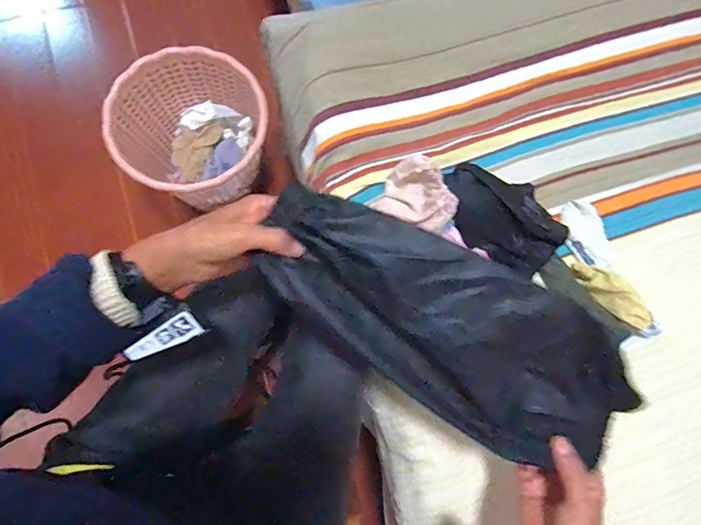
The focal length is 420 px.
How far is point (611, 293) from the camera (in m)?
0.532
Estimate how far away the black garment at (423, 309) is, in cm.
37.1
